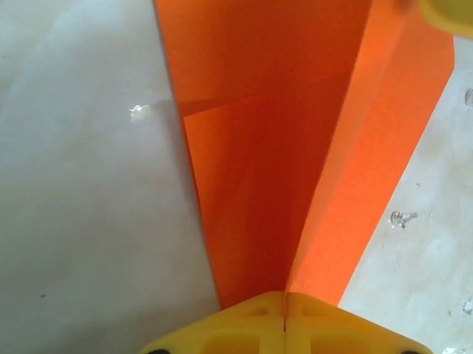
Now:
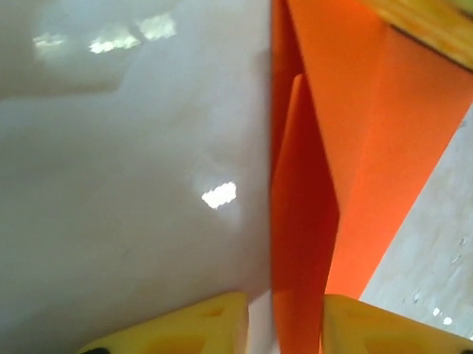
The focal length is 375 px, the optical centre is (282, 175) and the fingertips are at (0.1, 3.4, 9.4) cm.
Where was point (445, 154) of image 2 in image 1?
[459, 133]
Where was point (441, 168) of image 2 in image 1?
[461, 150]
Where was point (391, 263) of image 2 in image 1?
[417, 270]
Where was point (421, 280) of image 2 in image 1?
[470, 286]
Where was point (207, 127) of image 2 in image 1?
[108, 151]
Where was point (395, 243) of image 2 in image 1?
[416, 246]
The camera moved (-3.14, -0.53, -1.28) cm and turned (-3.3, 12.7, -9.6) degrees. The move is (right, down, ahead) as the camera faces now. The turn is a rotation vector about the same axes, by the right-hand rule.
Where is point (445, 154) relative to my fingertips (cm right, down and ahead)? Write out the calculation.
Match in image 1: (459, 133)
Lens distortion: small
Corrected for the turn = (459, 133) rotated by (3.3, -12.7, 9.6) degrees = (372, 136)
Shift in x = 372 - 445 = -73 px
Pixels from centre = 372 - 282 = 90 px
Depth = (focal length * move right - pixels from centre * move ahead) / shift = (375 * (-3.14) - 90 * (-1.28)) / (-73) = (-1177.5 - (-115.2)) / (-73) = -1062.3 / (-73) = 14.6 cm
Right of the camera = (x - centre x) * depth / focal length = (445 - 282) * 14.6 / 375 = 6.3 cm
Down from the camera = (y - centre y) * depth / focal length = (154 - 175) * 14.6 / 375 = -0.8 cm
From the fingertips = (right, down, depth) - fingertips = (6.3, -0.8, 14.6) - (0.1, 3.4, 9.4) = (6.2, -4.2, 5.2) cm
Between the fingers? no
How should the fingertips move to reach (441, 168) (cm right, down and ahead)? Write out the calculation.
Match in image 1: (461, 150)
Lens distortion: small
Corrected for the turn = (461, 150) rotated by (3.3, -12.7, 9.6) degrees = (371, 152)
Shift in x = 371 - 441 = -70 px
Pixels from centre = 371 - 282 = 89 px
Depth = (focal length * move right - pixels from centre * move ahead) / shift = (375 * (-3.14) - 89 * (-1.28)) / (-70) = (-1177.5 - (-113.92)) / (-70) = -1063.58 / (-70) = 15.2 cm
Right of the camera = (x - centre x) * depth / focal length = (441 - 282) * 15.2 / 375 = 6.4 cm
Down from the camera = (y - centre y) * depth / focal length = (168 - 175) * 15.2 / 375 = -0.3 cm
From the fingertips = (right, down, depth) - fingertips = (6.4, -0.3, 15.2) - (0.1, 3.4, 9.4) = (6.3, -3.7, 5.8) cm
Between the fingers? no
